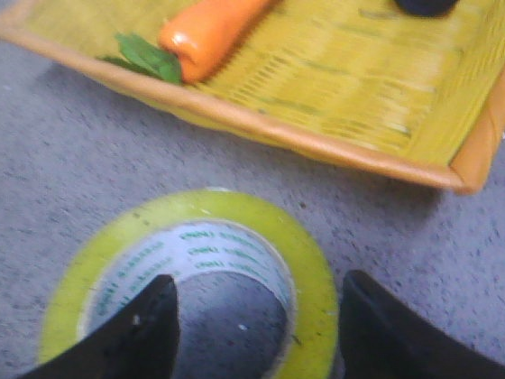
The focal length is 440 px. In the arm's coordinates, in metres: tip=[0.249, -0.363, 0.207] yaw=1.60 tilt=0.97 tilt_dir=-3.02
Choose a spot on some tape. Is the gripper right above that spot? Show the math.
Tape: pixel (184, 235)
Spot straight below the gripper: (264, 365)
Gap right in the picture ≈ -0.036 m
Gap up in the picture ≈ 0.058 m
Picture right, in the arm's axes = (cos(yaw), sin(yaw)) = (cos(1.60), sin(1.60)) = (-0.029, 1.000)
Picture up, in the arm's axes = (-sin(yaw), cos(yaw)) = (-1.000, -0.029)
Move = gap right × picture right + gap up × picture up = -0.036 × (-0.029, 1.000) + 0.058 × (-1.000, -0.029) = (-0.057, -0.038) m
Target = tip + move = (0.249, -0.363) + (-0.057, -0.038) = (0.192, -0.401) m
Length of the move = √((-0.057)² + (-0.038)²) = 0.069 m
Lined up (within 0.02 m)? 0.069 ≥ 0.02, so no
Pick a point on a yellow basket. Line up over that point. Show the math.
Yellow basket: pixel (348, 83)
Spot straight below the gripper: (264, 365)
Gap right in the picture ≈ 0.050 m
Gap up in the picture ≈ 0.185 m
Picture right, in the arm's axes = (cos(yaw), sin(yaw)) = (cos(1.60), sin(1.60)) = (-0.029, 1.000)
Picture up, in the arm's axes = (-sin(yaw), cos(yaw)) = (-1.000, -0.029)
Move = gap right × picture right + gap up × picture up = 0.050 × (-0.029, 1.000) + 0.185 × (-1.000, -0.029) = (-0.186, 0.045) m
Target = tip + move = (0.249, -0.363) + (-0.186, 0.045) = (0.063, -0.318) m
Length of the move = √((-0.186)² + 0.045²) = 0.191 m
Lined up to begin with (within 0.02 m)? 0.191 ≥ 0.02, so no
